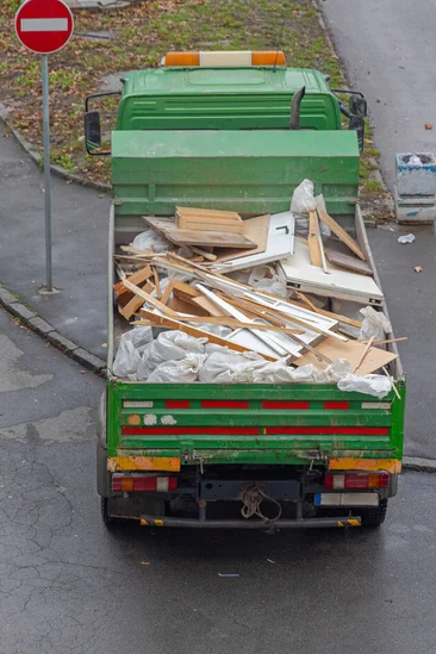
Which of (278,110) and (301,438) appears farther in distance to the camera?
(278,110)

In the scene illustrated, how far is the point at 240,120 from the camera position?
1868 cm

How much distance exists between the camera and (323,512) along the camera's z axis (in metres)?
14.8

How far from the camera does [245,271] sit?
52.5ft

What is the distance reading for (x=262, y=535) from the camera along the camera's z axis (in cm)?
1515

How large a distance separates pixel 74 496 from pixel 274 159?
342cm

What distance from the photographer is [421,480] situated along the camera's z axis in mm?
16493

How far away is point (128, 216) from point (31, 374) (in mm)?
2404

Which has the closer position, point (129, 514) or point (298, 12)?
point (129, 514)

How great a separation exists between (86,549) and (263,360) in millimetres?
2166

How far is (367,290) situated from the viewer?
607 inches

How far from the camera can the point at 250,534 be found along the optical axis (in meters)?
15.1

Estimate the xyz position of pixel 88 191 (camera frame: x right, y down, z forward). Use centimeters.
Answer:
(-165, -174, 2664)

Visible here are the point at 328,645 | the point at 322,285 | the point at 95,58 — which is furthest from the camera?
the point at 95,58

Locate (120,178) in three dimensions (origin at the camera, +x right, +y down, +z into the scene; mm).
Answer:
(-803, -1232, 17245)

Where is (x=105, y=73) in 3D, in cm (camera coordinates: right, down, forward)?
(-181, -409, 3360)

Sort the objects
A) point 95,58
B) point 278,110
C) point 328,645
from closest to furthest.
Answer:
point 328,645
point 278,110
point 95,58

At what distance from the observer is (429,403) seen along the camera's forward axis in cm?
1822

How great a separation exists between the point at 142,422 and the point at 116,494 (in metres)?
1.00

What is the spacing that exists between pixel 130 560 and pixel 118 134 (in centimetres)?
451

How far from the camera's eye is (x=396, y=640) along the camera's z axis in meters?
13.0

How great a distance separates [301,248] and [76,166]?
11.5 m

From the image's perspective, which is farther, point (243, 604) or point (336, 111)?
point (336, 111)
